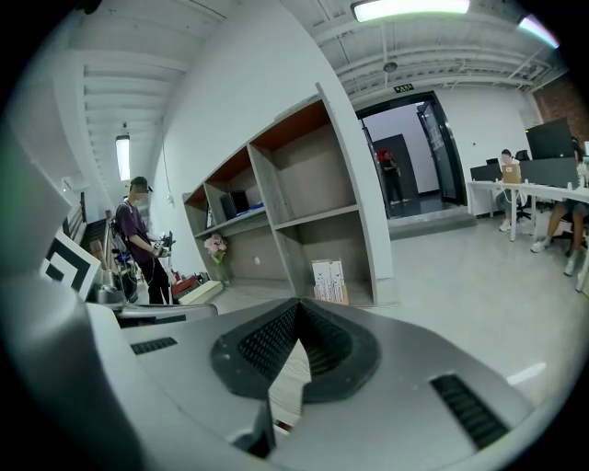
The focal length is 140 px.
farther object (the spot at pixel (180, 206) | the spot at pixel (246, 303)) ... The spot at pixel (180, 206)
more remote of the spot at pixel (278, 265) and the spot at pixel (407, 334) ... The spot at pixel (278, 265)
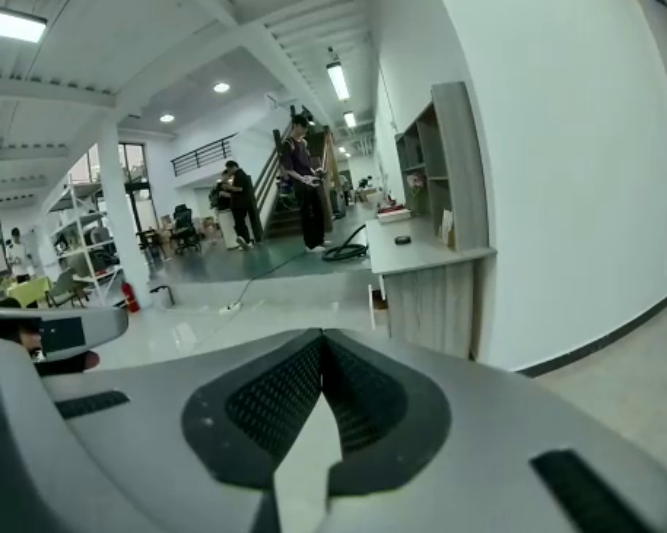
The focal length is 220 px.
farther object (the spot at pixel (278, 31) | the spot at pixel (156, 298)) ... The spot at pixel (156, 298)
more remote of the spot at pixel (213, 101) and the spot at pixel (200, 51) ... The spot at pixel (213, 101)
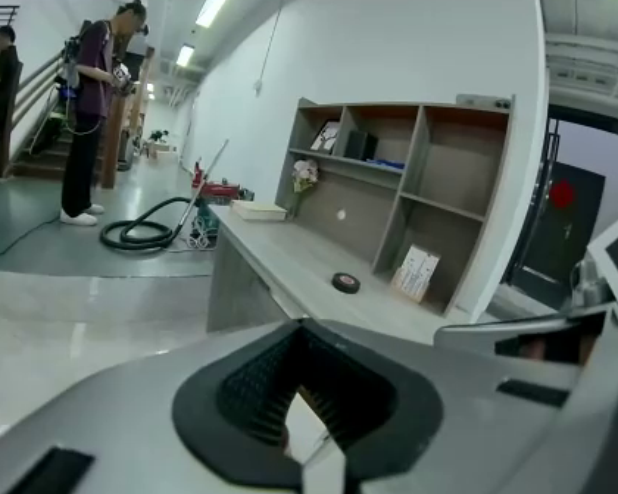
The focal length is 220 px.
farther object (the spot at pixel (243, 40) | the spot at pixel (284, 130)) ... The spot at pixel (243, 40)
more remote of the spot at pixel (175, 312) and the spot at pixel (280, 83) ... The spot at pixel (280, 83)
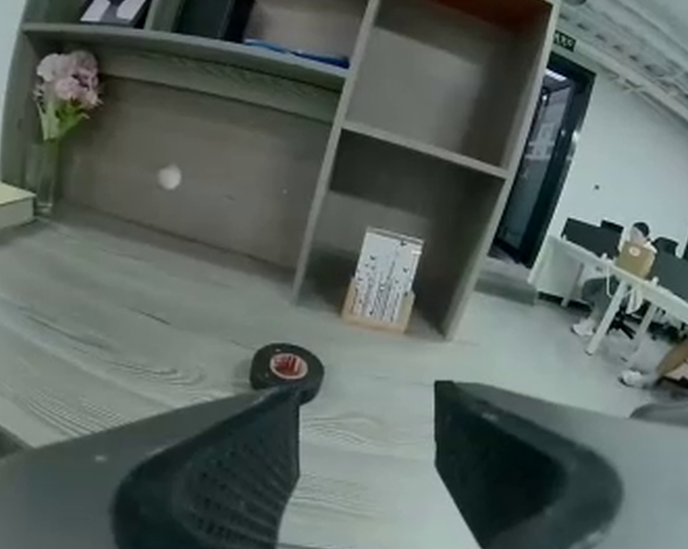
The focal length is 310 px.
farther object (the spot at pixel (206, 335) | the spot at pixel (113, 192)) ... The spot at pixel (113, 192)
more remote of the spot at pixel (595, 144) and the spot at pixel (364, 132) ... The spot at pixel (595, 144)
